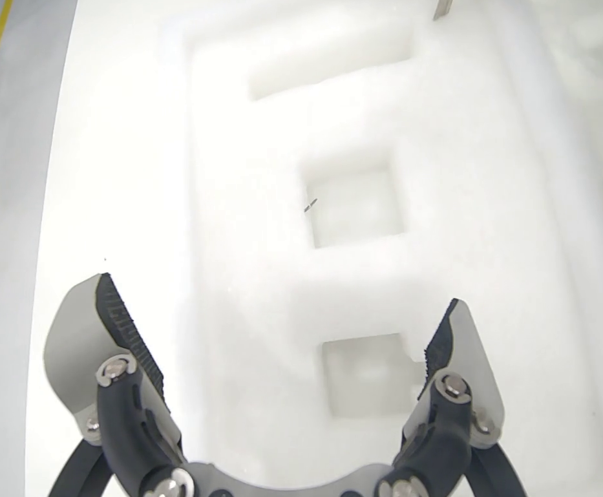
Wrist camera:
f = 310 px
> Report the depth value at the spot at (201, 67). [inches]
About 10.7 inches.
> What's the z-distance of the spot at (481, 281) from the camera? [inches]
I'd say 7.0 inches.
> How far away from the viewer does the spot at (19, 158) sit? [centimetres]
About 132.0 centimetres from the camera.
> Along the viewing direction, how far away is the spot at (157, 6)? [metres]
Close to 0.311 metres.
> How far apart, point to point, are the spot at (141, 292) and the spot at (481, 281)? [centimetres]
Looks like 22.3 centimetres.
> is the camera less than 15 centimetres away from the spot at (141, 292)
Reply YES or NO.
NO.
